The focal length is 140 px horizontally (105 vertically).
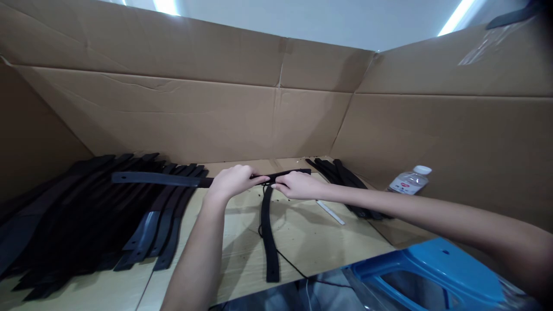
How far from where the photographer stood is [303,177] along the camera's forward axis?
273 mm

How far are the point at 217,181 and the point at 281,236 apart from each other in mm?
261

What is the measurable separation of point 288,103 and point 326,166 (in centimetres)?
42.5

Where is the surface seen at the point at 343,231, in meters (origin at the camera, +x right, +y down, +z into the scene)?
(0.190, 0.276, 0.376)

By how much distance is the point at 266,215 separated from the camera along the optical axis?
0.401 m

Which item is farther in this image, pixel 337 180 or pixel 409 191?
pixel 337 180

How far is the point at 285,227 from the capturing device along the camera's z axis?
376mm

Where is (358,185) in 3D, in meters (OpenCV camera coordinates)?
(0.340, 0.155, 0.550)

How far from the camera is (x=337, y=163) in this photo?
68.2cm

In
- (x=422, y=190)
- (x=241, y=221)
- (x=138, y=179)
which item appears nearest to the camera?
(x=138, y=179)

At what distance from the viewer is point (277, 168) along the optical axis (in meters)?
0.672

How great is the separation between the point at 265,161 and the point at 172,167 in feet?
1.331

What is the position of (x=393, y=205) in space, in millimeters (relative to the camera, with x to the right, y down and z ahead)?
(176, 97, 201)

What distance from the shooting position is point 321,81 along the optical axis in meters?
0.541

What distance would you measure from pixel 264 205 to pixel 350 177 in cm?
39.6

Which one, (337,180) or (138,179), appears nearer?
(138,179)

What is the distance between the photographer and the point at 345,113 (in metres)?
0.664

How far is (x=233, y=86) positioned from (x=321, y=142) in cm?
54.8

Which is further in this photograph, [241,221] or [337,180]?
[337,180]

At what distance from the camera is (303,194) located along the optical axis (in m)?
0.249

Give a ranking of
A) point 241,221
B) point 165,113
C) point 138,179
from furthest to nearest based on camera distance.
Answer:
point 165,113 → point 241,221 → point 138,179

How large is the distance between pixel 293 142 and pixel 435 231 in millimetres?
595

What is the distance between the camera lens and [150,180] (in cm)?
26.2
